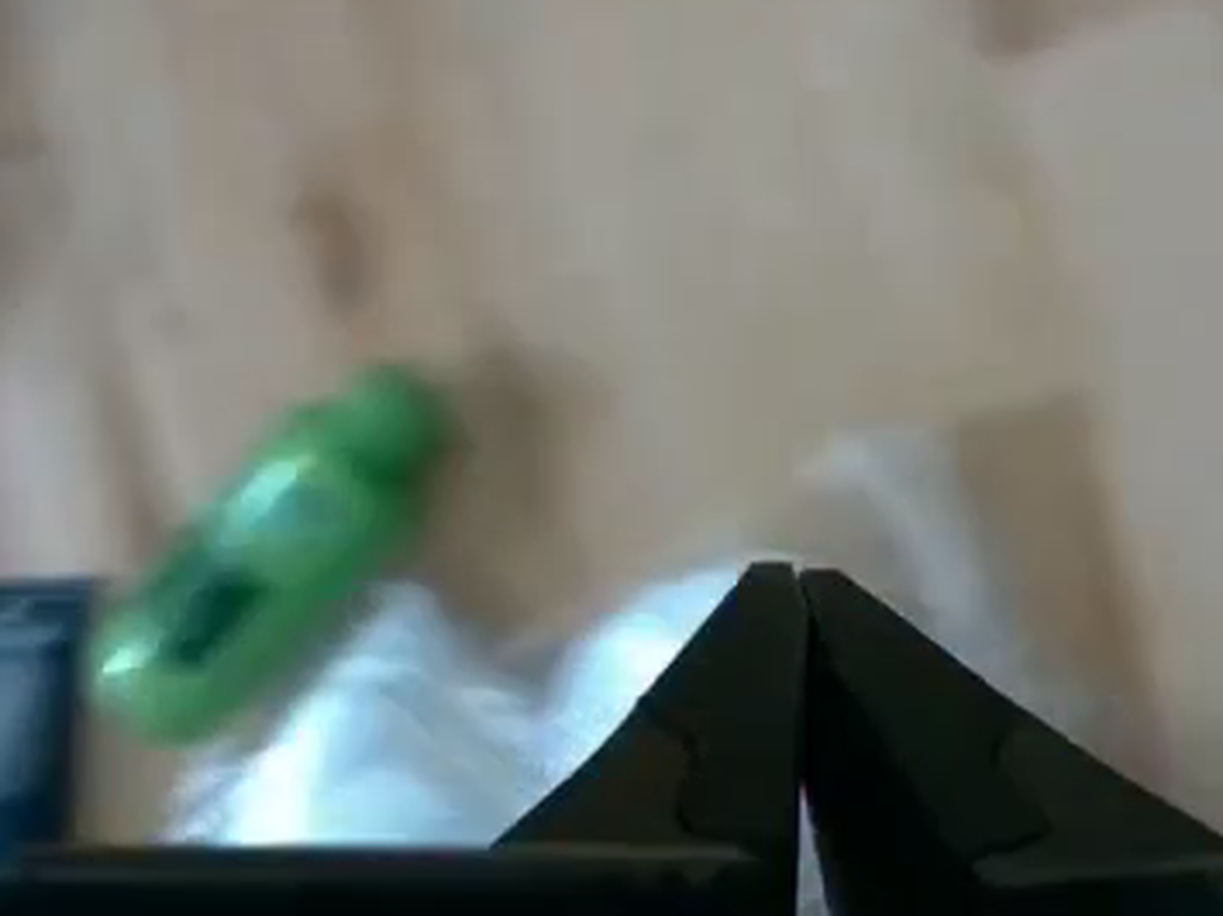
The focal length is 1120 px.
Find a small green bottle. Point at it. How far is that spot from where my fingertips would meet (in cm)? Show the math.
Where the fingertips would meet: at (793, 639), depth ≈ 11.0 cm
Small green bottle: at (256, 583), depth ≈ 24.7 cm
Ahead = object depth - fingertip depth = 24.7 - 11.0 = 13.7 cm
Right of the fingertips ≈ -10.6 cm
Down from the fingertips ≈ 1.2 cm
Straight-line distance = √(ahead² + right² + down²) = √(13.7² + (-10.6)² + 1.2²) = 17.4 cm
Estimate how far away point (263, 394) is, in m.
0.274
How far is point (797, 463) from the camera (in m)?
0.246
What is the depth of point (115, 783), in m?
0.279
